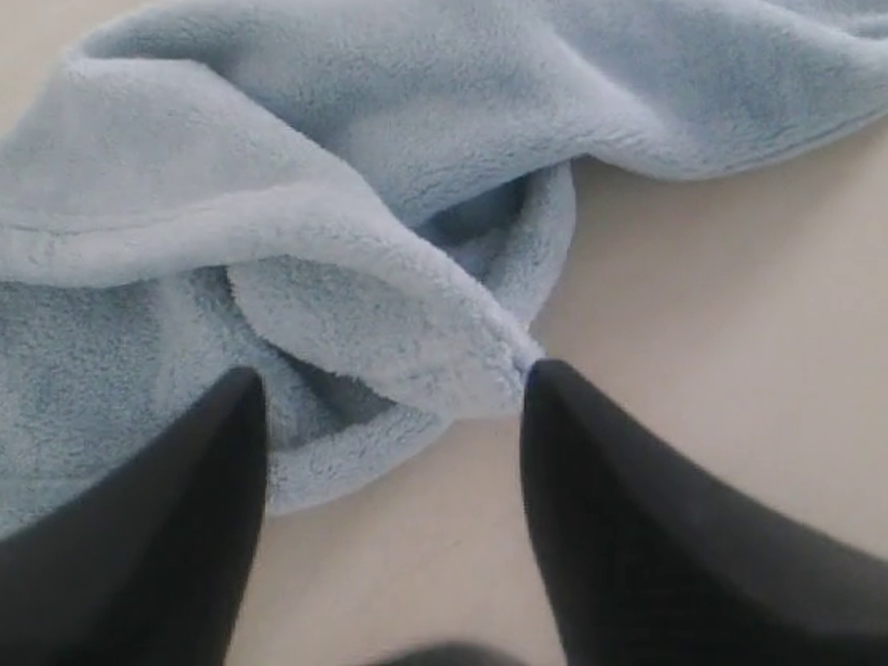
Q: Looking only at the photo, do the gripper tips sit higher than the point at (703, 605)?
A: yes
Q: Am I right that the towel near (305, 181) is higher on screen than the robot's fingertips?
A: yes
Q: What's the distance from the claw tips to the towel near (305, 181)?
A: 10 centimetres
